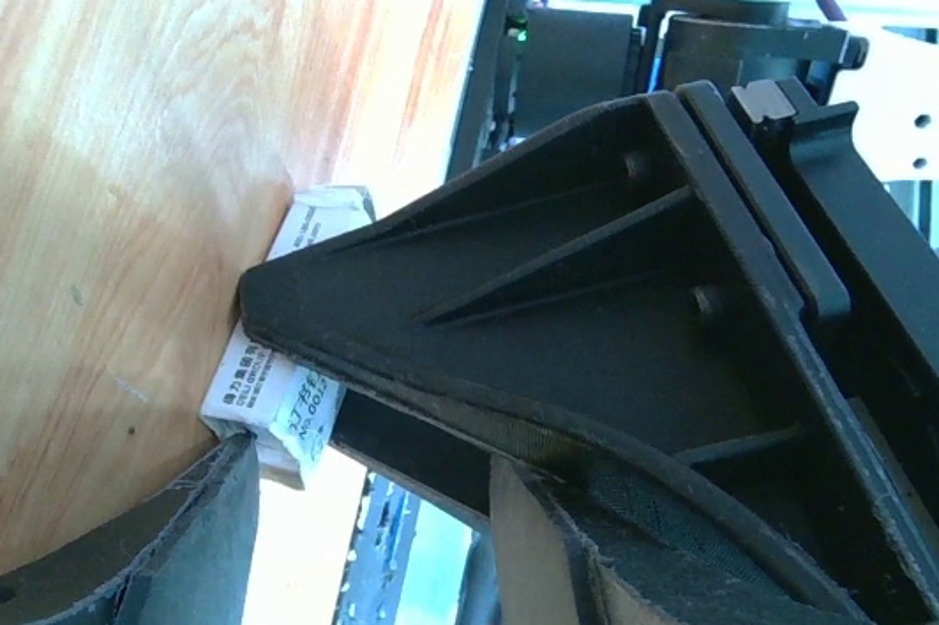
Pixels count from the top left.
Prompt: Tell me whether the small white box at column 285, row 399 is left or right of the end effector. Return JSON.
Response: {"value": "left"}

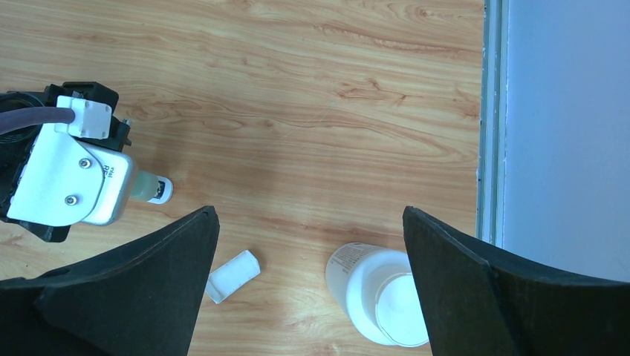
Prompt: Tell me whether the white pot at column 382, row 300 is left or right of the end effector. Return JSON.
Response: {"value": "right"}

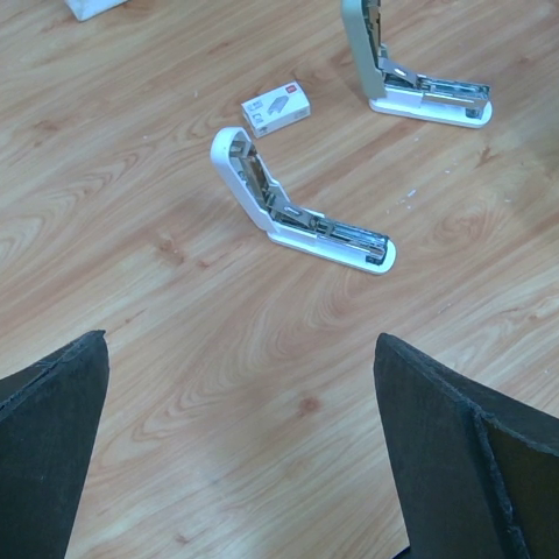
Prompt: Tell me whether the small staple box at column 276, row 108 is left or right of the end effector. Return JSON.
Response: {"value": "right"}

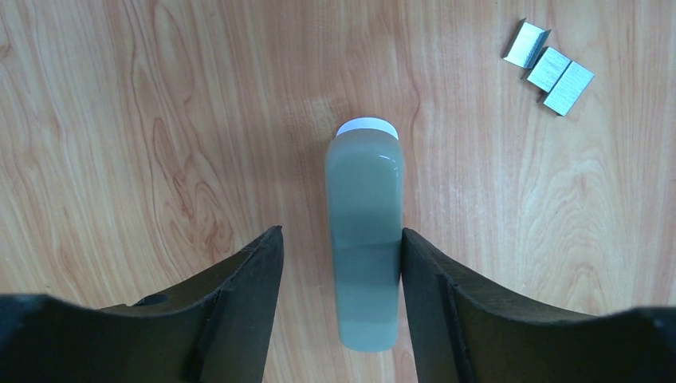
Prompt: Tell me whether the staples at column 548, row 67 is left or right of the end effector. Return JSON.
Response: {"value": "right"}

